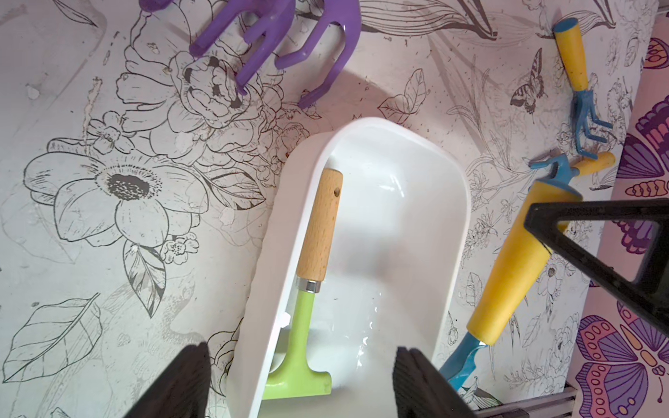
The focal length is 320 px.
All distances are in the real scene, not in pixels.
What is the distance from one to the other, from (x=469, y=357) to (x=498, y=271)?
5.0 cm

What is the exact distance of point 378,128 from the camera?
212mm

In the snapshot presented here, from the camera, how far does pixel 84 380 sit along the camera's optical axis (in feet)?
0.642

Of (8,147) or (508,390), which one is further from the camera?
(508,390)

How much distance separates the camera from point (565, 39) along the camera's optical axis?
0.428 m

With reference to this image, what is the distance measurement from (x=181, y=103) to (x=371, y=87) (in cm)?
16.0

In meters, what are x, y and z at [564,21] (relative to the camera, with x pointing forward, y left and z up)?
(0.427, -0.291, 0.225)

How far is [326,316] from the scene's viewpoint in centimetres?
29.4

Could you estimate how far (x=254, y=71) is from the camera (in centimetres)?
21.3

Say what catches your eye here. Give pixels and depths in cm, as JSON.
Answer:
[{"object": "wooden handle", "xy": [320, 230], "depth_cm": 24.5}, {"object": "blue rake", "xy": [513, 264], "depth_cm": 19.5}]

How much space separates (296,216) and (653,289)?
0.173 meters

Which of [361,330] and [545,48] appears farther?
[545,48]

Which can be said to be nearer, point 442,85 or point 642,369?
point 442,85

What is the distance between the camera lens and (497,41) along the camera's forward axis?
0.373 meters

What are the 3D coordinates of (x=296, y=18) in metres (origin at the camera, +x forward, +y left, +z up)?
(0.233, 0.029, 0.135)

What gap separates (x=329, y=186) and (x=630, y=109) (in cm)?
67.8

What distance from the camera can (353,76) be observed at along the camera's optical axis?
0.887ft

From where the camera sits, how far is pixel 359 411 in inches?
12.08
